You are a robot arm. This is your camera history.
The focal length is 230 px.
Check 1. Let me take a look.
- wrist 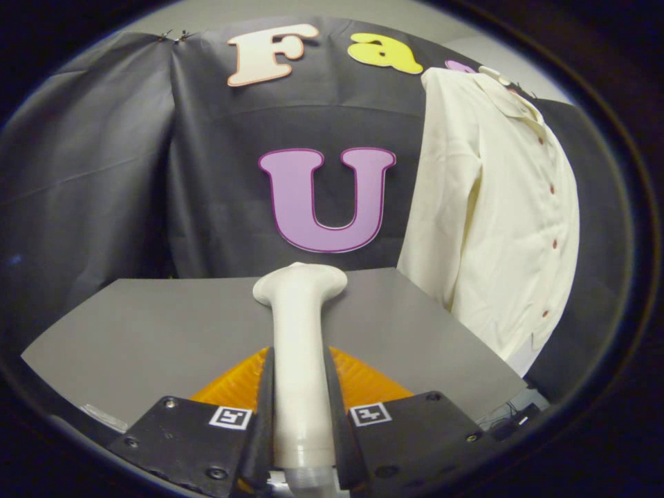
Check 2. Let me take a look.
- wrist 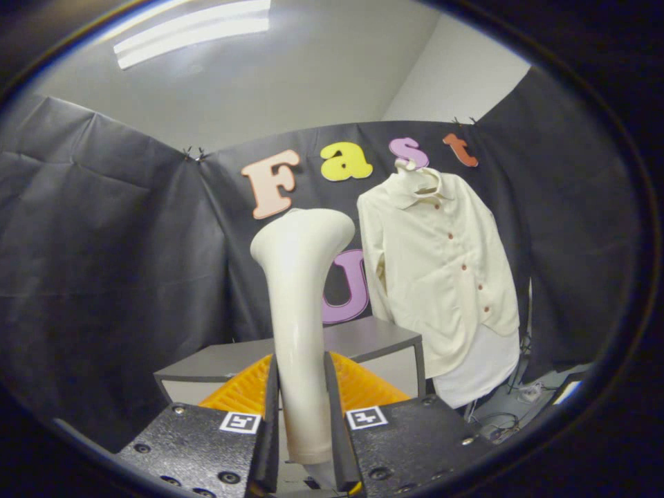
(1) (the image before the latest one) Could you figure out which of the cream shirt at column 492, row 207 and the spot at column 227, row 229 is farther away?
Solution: the spot at column 227, row 229
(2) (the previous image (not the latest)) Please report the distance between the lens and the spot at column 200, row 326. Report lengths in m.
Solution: around 0.204 m
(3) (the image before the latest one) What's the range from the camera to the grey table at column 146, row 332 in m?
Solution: around 0.172 m
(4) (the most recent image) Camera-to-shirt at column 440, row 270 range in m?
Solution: around 0.521 m
